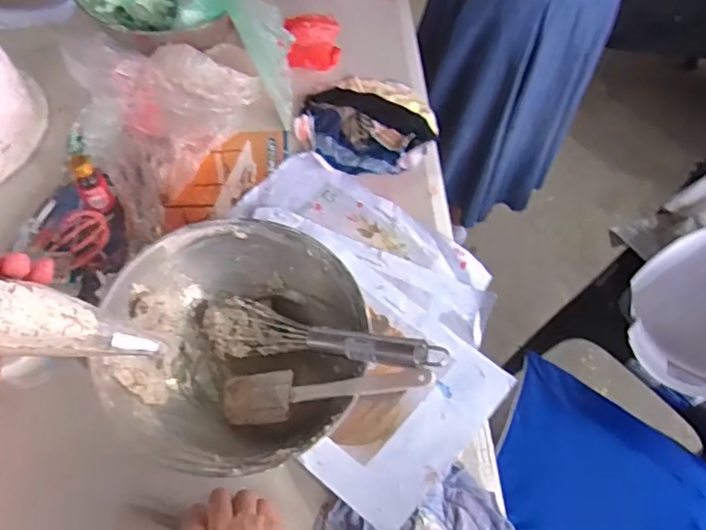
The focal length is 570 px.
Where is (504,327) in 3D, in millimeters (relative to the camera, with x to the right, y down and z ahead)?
(372, 153, 1414)

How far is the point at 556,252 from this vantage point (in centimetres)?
152.3

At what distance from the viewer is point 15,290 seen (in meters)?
0.32

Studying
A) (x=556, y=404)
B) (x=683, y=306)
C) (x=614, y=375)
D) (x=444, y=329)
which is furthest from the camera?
(x=614, y=375)

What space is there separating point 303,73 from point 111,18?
28.0 cm

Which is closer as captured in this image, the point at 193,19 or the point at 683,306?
the point at 193,19

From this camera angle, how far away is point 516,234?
4.989 ft

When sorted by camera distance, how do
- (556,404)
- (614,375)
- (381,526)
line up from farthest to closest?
1. (614,375)
2. (556,404)
3. (381,526)

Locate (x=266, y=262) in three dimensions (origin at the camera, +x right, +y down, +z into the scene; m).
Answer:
(-0.092, -0.002, 0.606)

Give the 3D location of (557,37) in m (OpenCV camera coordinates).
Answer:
(0.300, -0.333, 0.842)

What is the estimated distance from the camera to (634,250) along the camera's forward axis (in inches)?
40.26

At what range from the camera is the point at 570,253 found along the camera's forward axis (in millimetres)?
1525

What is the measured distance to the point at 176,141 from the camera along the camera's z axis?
0.69 metres

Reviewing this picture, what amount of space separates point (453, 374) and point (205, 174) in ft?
1.25

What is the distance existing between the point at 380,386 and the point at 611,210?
1296 millimetres

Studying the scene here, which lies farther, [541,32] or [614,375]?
[614,375]

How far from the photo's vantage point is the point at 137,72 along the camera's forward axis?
696mm

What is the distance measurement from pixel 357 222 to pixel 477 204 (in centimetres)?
51.0

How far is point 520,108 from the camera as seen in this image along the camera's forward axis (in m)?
0.94

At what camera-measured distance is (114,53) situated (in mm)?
690

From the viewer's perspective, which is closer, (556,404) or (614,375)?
(556,404)

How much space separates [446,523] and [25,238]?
0.53 m

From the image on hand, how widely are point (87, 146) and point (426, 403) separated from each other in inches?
19.25
